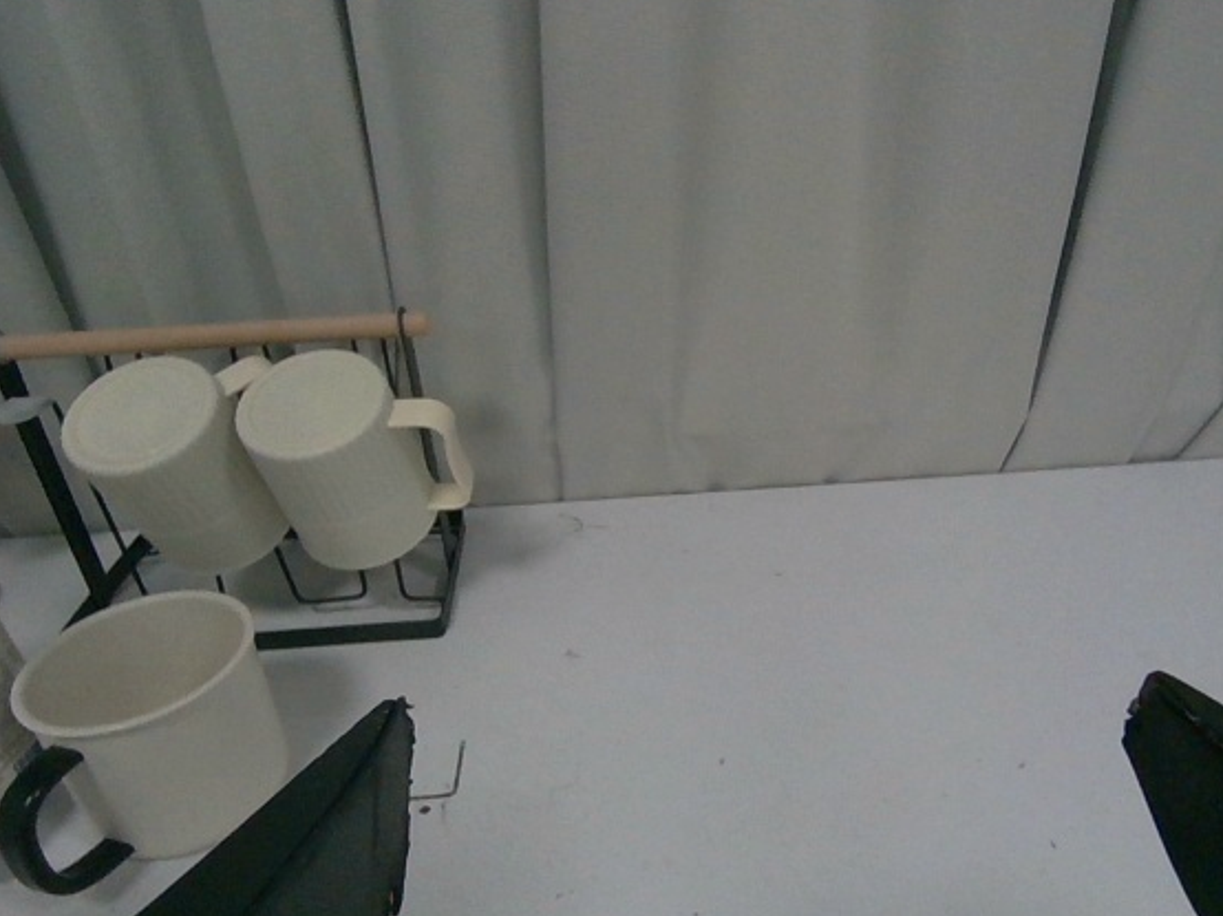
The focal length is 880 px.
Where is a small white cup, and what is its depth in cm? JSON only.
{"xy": [321, 424], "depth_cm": 42.9}
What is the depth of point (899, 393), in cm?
62.4
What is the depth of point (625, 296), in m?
0.556
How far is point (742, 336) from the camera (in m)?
0.586
